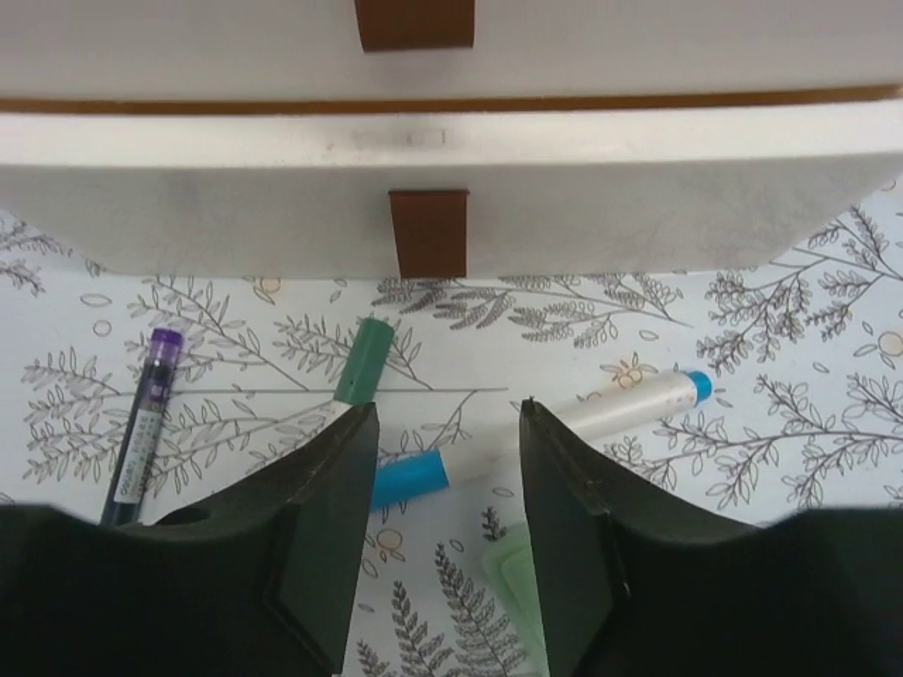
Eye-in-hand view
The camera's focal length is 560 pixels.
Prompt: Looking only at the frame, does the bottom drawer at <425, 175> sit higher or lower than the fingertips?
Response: The bottom drawer at <425, 175> is higher in the frame.

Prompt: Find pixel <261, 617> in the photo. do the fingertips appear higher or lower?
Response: The fingertips are higher in the photo.

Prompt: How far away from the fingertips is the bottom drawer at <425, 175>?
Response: Something like 6.2 cm.

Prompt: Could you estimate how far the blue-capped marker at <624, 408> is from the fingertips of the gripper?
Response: About 6.9 cm from the blue-capped marker at <624, 408>.

